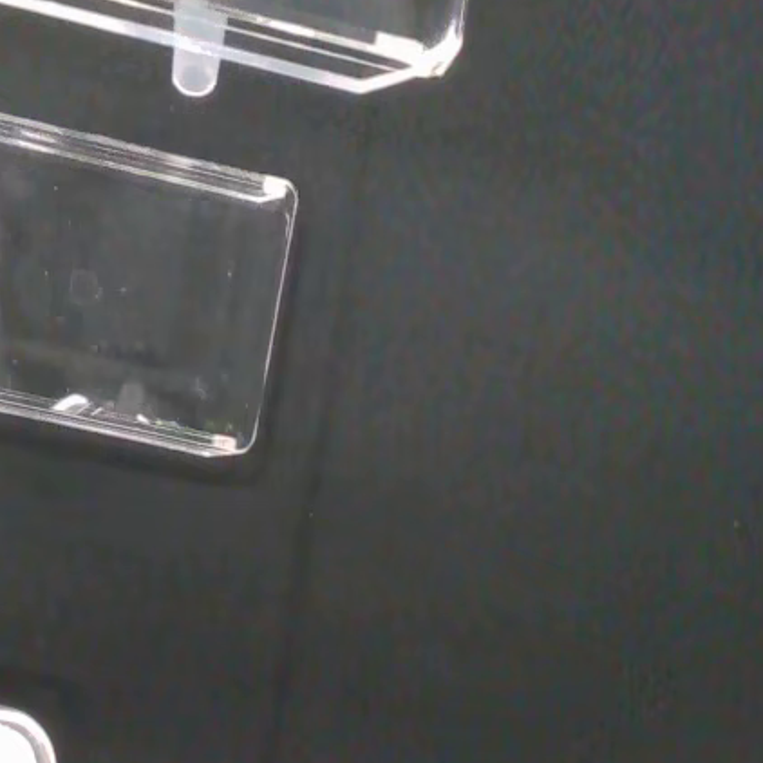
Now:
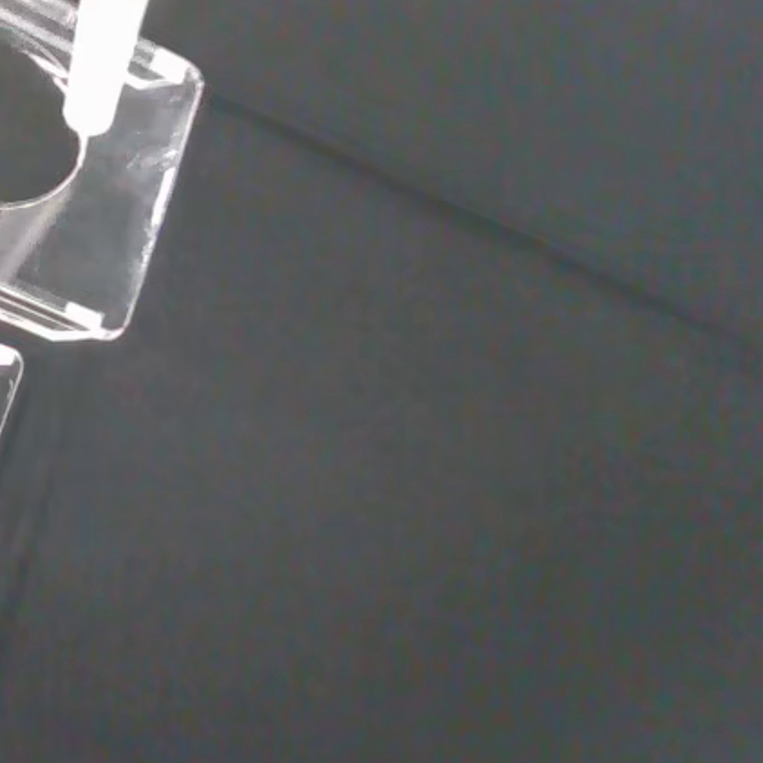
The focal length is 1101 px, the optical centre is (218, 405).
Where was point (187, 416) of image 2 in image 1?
[492, 226]
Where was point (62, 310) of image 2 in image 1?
[371, 44]
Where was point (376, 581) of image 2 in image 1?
[752, 388]
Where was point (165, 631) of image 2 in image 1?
[502, 472]
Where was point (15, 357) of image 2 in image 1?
[287, 187]
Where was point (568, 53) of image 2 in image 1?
out of view
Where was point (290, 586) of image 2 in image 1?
[644, 406]
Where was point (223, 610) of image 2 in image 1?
[567, 441]
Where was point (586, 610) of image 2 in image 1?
out of view
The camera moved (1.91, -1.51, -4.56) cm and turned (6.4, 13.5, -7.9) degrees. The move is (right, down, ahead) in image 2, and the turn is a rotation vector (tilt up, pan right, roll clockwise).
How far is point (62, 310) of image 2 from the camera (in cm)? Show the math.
In image 1: (371, 44)
Lens distortion: small
Without the rotation = (371, 44) rotated by (-6.4, -13.5, 7.9) degrees = (148, 184)
Disparity in y = 184 − 310 = -126 px
Pixels from centre = 184 − 405 = -221 px
Depth = (focal length × move down − pixels from centre × move ahead) / disparity = (1101 × (-1.51) − (-221) × (-4.56)) / (-126) = (-1662.51 − 1007.76) / (-126) = -2670.27 / (-126) = 21.2 cm
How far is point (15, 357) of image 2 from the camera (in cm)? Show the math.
In image 1: (287, 187)
Lens distortion: small
Without the rotation = (287, 187) rotated by (-6.4, -13.5, 7.9) degrees = (48, 305)
Disparity in y = 305 − 357 = -52 px
Pixels from centre = 305 − 405 = -100 px
Depth = (focal length × move down − pixels from centre × move ahead) / disparity = (1101 × (-1.51) − (-100) × (-4.56)) / (-52) = (-1662.51 − 456) / (-52) = -2118.51 / (-52) = 40.7 cm
